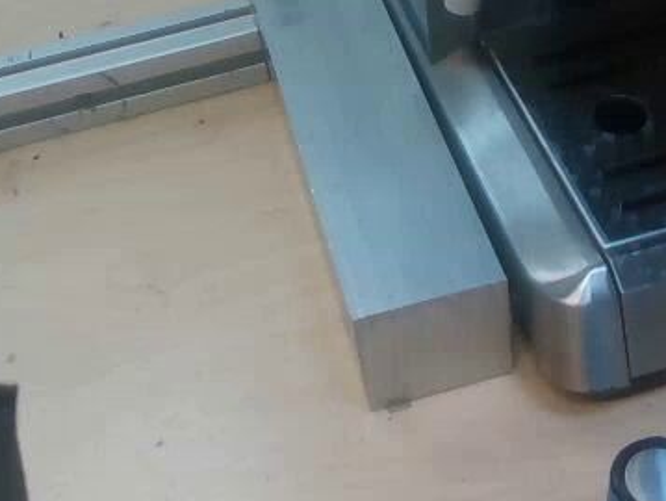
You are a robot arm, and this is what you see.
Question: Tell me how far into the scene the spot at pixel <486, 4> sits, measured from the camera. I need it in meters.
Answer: Around 0.397 meters

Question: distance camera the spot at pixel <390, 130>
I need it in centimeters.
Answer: Around 40.0 centimeters

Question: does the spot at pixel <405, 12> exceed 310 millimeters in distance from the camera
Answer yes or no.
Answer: Yes

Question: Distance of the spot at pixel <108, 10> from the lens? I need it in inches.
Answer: Around 21.8 inches

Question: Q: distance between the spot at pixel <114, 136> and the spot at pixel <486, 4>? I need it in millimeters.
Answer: Around 182 millimeters

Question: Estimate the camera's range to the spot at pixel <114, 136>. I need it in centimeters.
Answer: Around 49.1 centimeters

